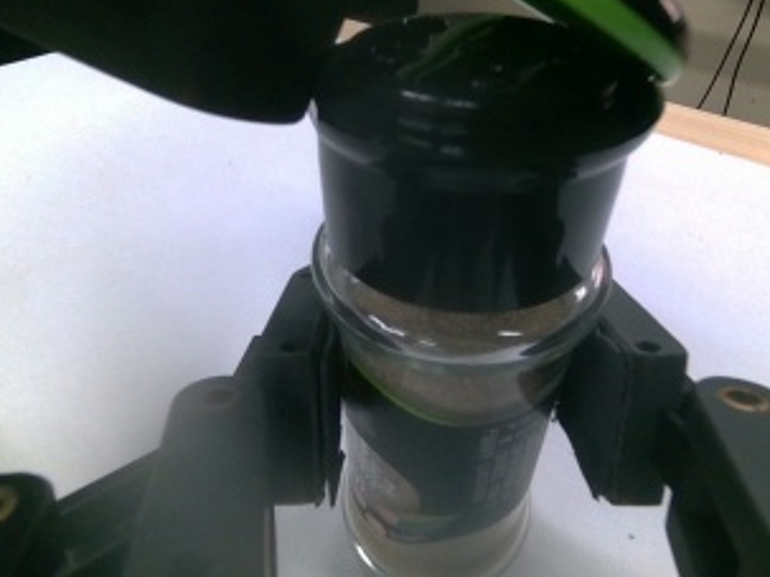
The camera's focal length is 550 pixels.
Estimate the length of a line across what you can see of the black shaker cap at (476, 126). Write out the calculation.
Actual size ~ 3.5 cm
Edge pixels: (403, 298), (523, 18)
Size in the image = sqrt((523 - 403)**2 + (298 - 18)**2) = 305 px
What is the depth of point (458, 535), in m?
0.083
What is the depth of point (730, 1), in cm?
108.4
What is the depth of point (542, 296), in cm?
6.1
